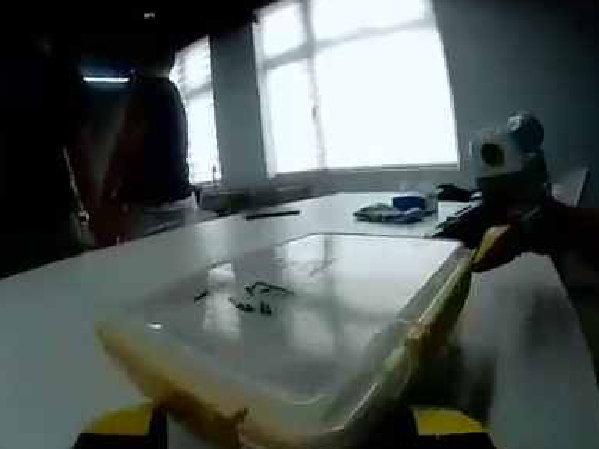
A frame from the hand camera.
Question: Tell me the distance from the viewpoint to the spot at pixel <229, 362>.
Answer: Approx. 4.0 in.

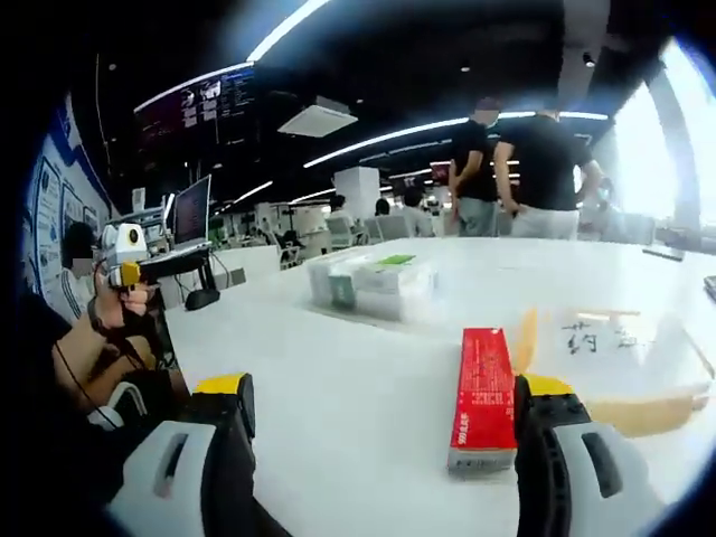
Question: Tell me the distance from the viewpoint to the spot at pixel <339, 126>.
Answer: Approx. 126.4 in.

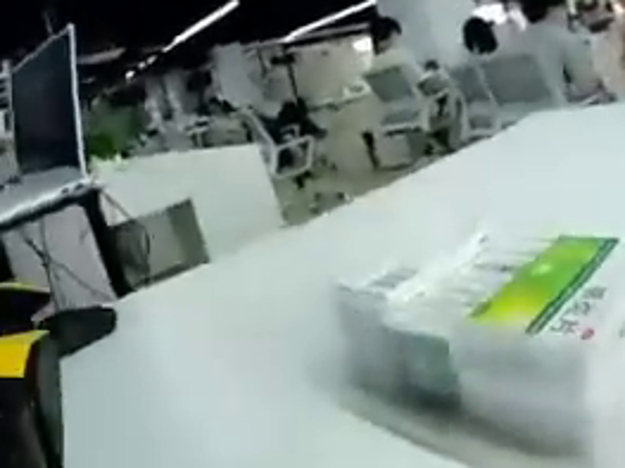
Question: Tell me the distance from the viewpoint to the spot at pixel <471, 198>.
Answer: Approx. 25.5 in.

